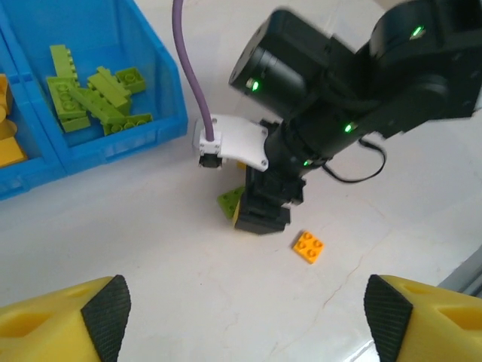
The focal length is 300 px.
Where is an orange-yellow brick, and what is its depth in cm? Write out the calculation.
Position in the image: (309, 246)
Opposite edges: (298, 239), (319, 255)
Size in the image = √((319 − 298)² + (255 − 239)²) = 26 px
Real size ≈ 3.2 cm
Depth = focal length × real size ÷ size in the image = 300 × 3.2 ÷ 26 = 36.9 cm
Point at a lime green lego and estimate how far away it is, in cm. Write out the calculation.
Position in the image: (129, 77)
Opposite edges: (124, 69), (139, 92)
Size in the image = √((139 − 124)² + (92 − 69)²) = 27 px
Real size ≈ 3.9 cm
Depth = focal length × real size ÷ size in the image = 300 × 3.9 ÷ 27 = 43.3 cm
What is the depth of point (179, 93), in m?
0.352
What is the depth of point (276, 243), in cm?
38.0
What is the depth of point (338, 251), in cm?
39.3
